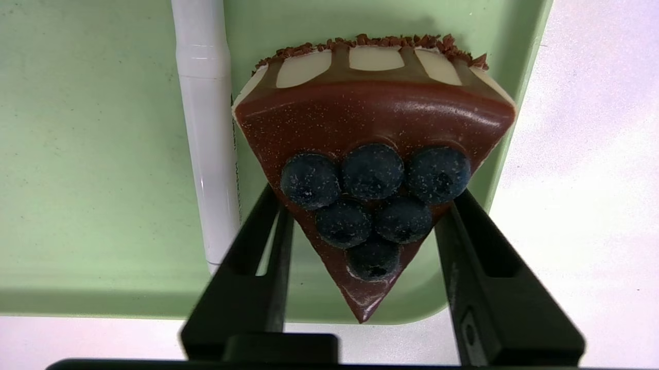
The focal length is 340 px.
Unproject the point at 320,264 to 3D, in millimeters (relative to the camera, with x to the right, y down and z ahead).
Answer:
(-6, 37, 167)

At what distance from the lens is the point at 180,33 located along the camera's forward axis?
104mm

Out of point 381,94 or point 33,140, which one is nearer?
point 381,94

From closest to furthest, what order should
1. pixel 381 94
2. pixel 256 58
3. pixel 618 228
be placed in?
1. pixel 381 94
2. pixel 256 58
3. pixel 618 228

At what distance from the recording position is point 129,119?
13.0 centimetres

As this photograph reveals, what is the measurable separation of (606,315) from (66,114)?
281 mm

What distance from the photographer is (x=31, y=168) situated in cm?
14.1

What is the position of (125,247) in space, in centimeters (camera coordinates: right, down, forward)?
(-10.0, 2.8, 16.0)

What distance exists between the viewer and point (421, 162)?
0.093m

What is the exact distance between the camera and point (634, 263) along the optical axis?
16.7 cm

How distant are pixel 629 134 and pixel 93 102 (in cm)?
21.1

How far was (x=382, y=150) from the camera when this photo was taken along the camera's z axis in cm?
9.2

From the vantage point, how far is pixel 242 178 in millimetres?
141

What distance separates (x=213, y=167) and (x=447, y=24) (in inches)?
3.81

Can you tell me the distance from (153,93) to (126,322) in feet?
0.447

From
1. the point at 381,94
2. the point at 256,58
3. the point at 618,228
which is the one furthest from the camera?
the point at 618,228

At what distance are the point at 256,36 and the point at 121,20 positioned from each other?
1.82 inches

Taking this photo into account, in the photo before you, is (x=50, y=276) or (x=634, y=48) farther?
(x=50, y=276)

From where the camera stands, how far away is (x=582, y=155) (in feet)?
0.455

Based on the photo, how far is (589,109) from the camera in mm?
129

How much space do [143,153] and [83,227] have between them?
0.054 metres

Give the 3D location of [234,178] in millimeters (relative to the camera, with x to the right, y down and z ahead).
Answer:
(-39, -4, 134)
